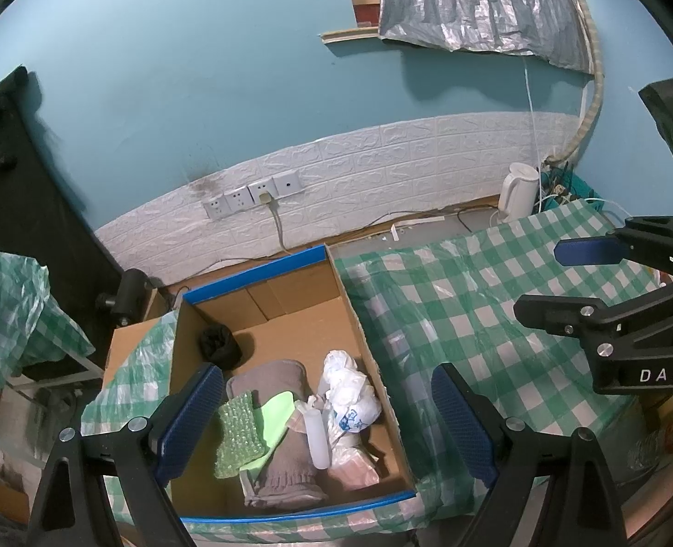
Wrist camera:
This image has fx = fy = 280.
the spot at column 498, row 220 distance from viewpoint ... 98.6 cm.
farther from camera (the spot at column 100, row 348 vs the spot at column 344, row 479) ... The spot at column 100, row 348.
the spot at column 439, row 508 distance from viewpoint ... 21.0 cm.
the spot at column 177, row 78 z distance from camera ... 54.5 cm.
3D distance between the spot at column 348, row 198 and the spot at column 498, row 220 ... 60.8 cm.
